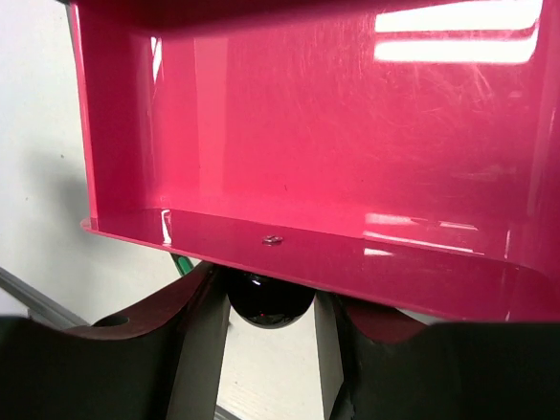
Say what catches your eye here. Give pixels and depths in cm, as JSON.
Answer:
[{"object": "pink drawer", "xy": [309, 121], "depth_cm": 13.4}]

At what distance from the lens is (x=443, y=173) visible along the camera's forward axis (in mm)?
113

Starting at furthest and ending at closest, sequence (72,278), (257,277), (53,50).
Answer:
(72,278), (53,50), (257,277)

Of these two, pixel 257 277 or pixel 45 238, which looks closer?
pixel 257 277

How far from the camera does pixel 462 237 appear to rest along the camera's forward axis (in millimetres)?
113

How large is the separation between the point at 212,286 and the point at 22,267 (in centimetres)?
60.0

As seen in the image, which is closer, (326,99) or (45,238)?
(326,99)

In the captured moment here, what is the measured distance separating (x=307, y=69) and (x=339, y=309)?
85 mm

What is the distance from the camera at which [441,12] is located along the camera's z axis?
104mm

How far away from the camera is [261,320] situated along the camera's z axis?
0.12 metres

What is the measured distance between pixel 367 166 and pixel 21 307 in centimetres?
64.3

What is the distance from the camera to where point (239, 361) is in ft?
1.14

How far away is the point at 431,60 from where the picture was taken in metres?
0.11

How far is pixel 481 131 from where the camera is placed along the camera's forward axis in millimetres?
105

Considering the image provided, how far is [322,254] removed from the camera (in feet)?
0.39

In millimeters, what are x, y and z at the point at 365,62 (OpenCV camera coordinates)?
(27, -47, 119)

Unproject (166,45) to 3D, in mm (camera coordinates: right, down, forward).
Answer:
(-49, -70, 161)

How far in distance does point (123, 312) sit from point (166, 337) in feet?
0.07
